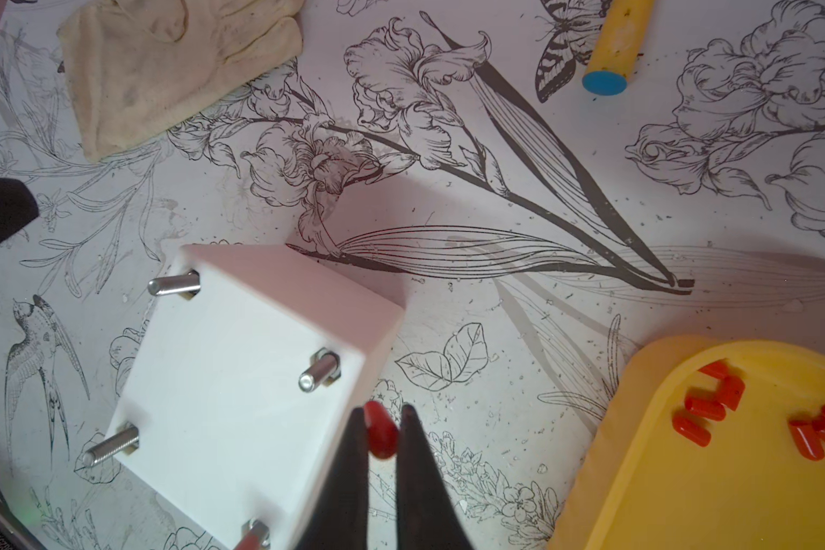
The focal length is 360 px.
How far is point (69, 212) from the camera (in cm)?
34.0
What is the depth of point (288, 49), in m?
0.288
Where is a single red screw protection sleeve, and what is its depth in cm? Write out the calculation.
Position in the image: (380, 431)
Edge pixels: (378, 402), (386, 460)
Size in pixels = √((386 − 378)² + (460 − 402)²) = 59 px
Real size ≈ 1.4 cm
Depth = focal length × real size ÷ size in pixels = 360 × 1.4 ÷ 59 = 8.5 cm
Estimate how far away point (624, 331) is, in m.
0.232
